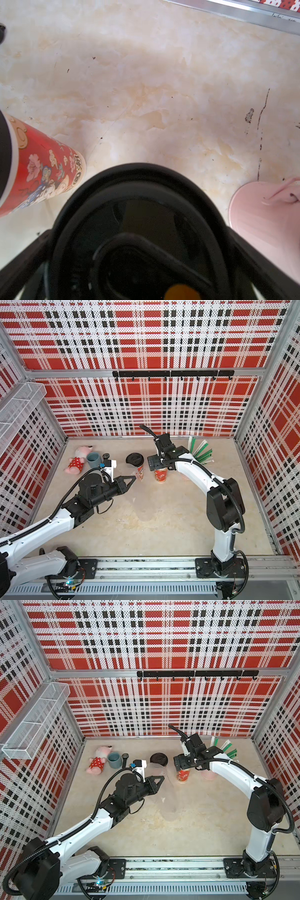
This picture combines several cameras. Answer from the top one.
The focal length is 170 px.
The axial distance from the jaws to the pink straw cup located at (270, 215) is 56 millimeters.
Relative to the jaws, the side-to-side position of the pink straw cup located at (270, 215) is 129 millimeters right.
